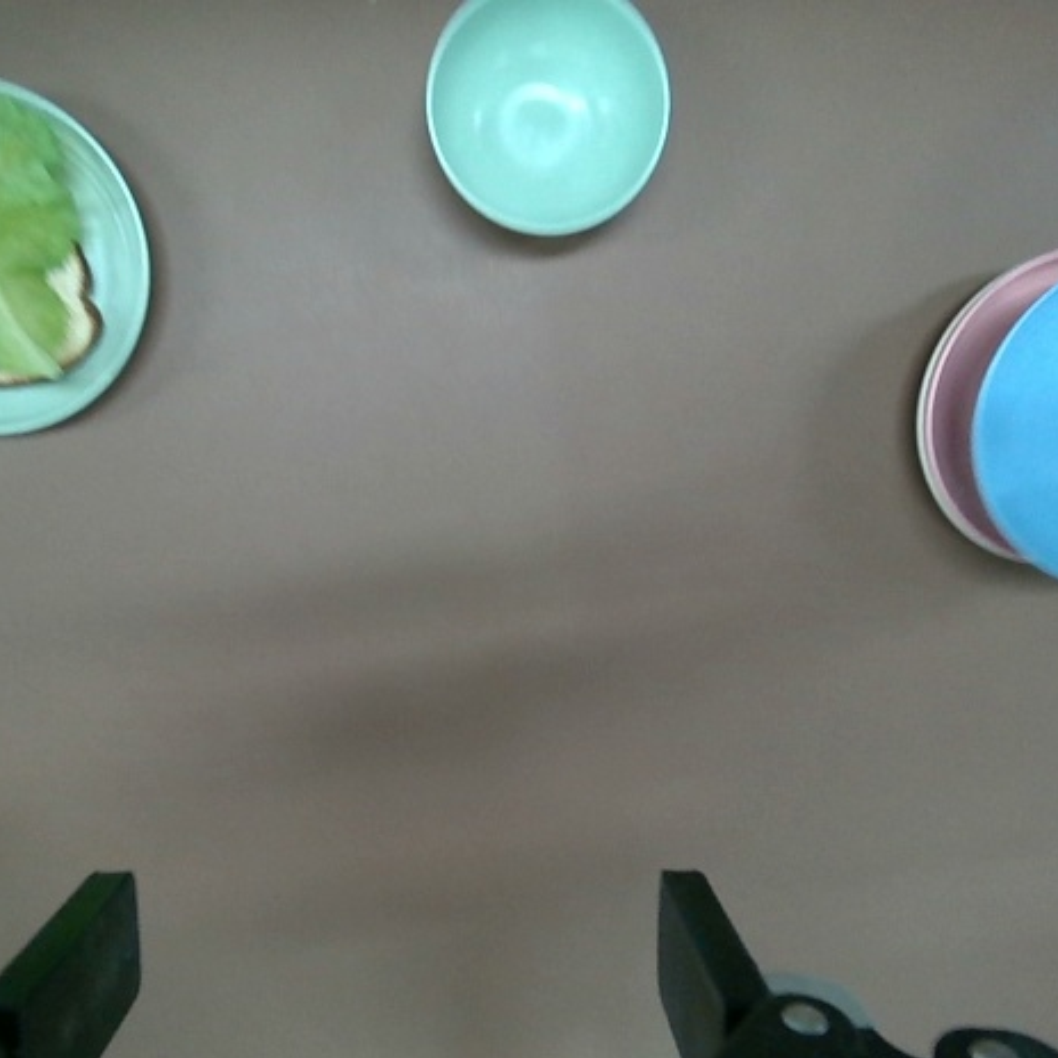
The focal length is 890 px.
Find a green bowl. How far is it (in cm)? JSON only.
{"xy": [548, 96], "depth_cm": 51.9}
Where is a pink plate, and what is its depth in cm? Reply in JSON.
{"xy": [963, 354], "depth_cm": 54.4}
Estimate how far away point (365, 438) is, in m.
0.56
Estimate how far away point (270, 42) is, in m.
0.52
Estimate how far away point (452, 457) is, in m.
0.57
